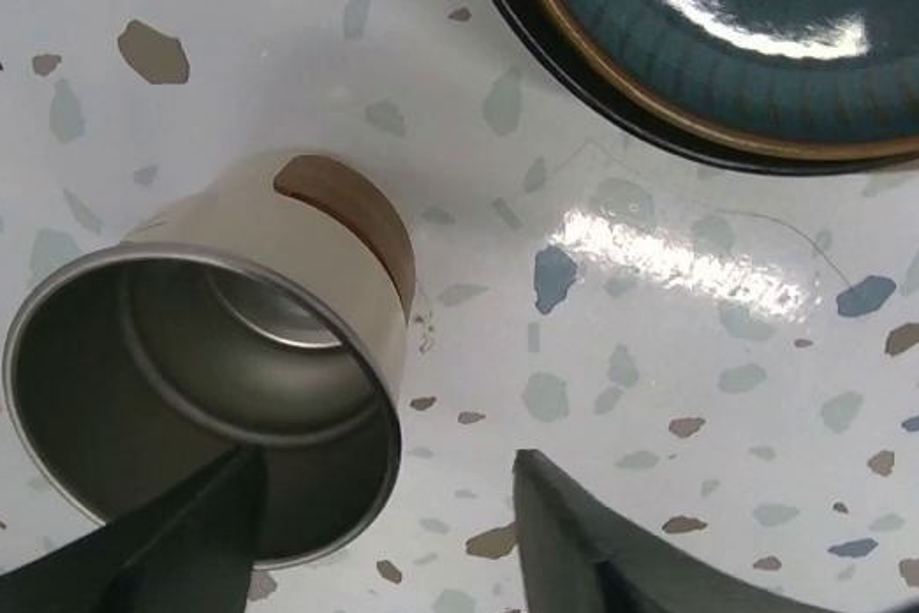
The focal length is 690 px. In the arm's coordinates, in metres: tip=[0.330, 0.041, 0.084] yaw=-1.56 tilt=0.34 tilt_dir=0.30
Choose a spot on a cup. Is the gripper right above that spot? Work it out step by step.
Cup: pixel (245, 319)
Where the gripper would land: (388, 457)
Offset right in the image ~ -0.055 m
Offset up in the image ~ -0.005 m (measured parallel to the ground, though from here the point appears above the landing spot)
Image right, in the arm's axes = (cos(yaw), sin(yaw)) = (cos(-1.56), sin(-1.56)) = (0.011, -1.000)
Image up, in the arm's axes = (-sin(yaw), cos(yaw)) = (1.000, 0.011)
Move = offset right * image right + offset up * image up = -0.055 * (0.011, -1.000) + (-0.005) * (1.000, 0.011) = (-0.006, 0.055) m
Target = tip + move = (0.330, 0.041) + (-0.006, 0.055) = (0.324, 0.096) m
Length of the move = sqrt((-0.006)**2 + 0.055**2) = 0.055 m
Lined up (within 0.02 m)? 0.055 >= 0.02, so no
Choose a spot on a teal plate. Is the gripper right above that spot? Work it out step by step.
Teal plate: pixel (793, 37)
Where the gripper would land: (388, 457)
Offset right in the image ~ 0.070 m
Offset up in the image ~ 0.083 m
Image right, in the arm's axes = (cos(yaw), sin(yaw)) = (cos(-1.56), sin(-1.56)) = (0.011, -1.000)
Image up, in the arm's axes = (-sin(yaw), cos(yaw)) = (1.000, 0.011)
Move = offset right * image right + offset up * image up = 0.070 * (0.011, -1.000) + 0.083 * (1.000, 0.011) = (0.084, -0.069) m
Target = tip + move = (0.330, 0.041) + (0.084, -0.069) = (0.414, -0.028) m
Length of the move = sqrt(0.084**2 + (-0.069)**2) = 0.109 m
Lined up (within 0.02 m)? 0.109 >= 0.02, so no
